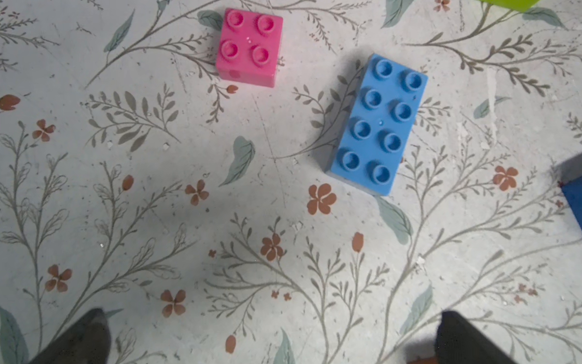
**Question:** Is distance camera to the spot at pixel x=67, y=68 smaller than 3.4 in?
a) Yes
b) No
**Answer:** b

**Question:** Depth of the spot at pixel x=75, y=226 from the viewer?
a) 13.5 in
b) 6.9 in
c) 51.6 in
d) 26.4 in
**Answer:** b

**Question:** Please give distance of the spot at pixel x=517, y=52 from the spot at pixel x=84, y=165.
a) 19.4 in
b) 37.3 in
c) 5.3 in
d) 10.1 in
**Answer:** d

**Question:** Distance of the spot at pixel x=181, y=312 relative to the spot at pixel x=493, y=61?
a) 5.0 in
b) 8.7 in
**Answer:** b

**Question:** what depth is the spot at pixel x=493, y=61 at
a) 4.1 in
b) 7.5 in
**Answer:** b

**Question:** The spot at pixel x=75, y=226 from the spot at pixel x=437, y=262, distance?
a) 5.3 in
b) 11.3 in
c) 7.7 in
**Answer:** c

